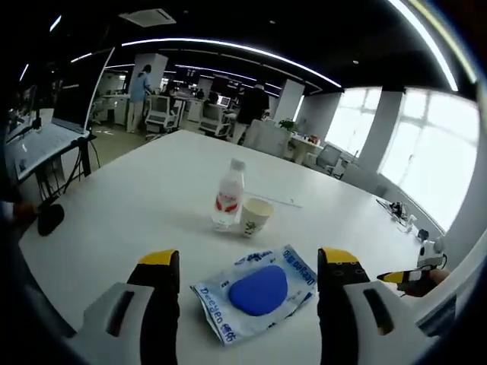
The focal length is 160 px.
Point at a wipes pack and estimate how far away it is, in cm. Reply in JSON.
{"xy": [217, 288], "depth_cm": 18.8}
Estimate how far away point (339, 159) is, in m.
2.78
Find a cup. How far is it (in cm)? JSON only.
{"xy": [257, 211], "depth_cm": 36.1}
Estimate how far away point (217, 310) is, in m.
0.16
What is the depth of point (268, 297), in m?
0.20
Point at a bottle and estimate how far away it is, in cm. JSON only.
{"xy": [230, 192], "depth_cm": 30.9}
